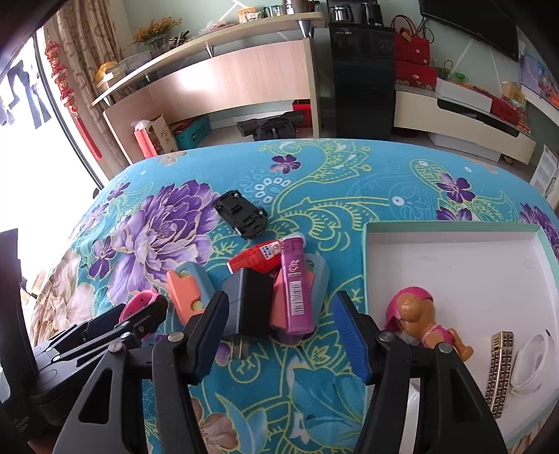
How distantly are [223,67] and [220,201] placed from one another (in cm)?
129.0

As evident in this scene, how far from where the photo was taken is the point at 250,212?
0.218 meters

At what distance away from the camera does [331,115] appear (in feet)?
3.897

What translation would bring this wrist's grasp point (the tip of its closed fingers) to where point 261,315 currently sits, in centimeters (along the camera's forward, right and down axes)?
(1.6, -1.3, 1.7)

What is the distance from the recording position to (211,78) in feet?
3.400

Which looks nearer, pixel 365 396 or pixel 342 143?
pixel 365 396

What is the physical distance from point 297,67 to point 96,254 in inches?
50.68

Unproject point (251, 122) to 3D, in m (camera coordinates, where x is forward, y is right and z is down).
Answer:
(1.133, -0.161, -0.704)

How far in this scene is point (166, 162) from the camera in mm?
382

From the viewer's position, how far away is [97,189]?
1202mm

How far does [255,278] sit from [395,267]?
124mm

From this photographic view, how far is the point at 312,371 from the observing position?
0.138 m

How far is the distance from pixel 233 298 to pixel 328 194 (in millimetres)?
159

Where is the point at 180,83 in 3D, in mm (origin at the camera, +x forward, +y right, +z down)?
(1065, -673, -1075)

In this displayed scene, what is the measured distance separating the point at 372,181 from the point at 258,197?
0.144m

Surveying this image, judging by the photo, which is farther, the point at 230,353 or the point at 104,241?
the point at 104,241

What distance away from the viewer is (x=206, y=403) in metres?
0.128

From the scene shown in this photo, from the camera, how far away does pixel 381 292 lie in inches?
6.41

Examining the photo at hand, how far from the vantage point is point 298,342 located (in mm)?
156

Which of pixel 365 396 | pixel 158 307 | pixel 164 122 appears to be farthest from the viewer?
pixel 164 122

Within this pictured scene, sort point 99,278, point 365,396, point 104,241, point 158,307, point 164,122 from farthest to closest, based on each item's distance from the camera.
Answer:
point 164,122 > point 104,241 > point 99,278 > point 158,307 > point 365,396

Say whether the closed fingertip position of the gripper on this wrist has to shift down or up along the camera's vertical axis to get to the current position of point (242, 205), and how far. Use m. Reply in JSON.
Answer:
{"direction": "up", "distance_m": 0.073}

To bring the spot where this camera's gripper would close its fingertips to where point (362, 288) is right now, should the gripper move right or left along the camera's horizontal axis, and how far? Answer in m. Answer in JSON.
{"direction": "right", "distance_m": 0.071}

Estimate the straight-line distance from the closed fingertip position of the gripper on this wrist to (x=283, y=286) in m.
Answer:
0.029

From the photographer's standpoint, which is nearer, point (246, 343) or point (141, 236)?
point (246, 343)

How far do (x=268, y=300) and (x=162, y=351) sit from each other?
9.8 cm

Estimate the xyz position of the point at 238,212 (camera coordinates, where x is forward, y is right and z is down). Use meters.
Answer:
(0.221, -0.042, -0.029)
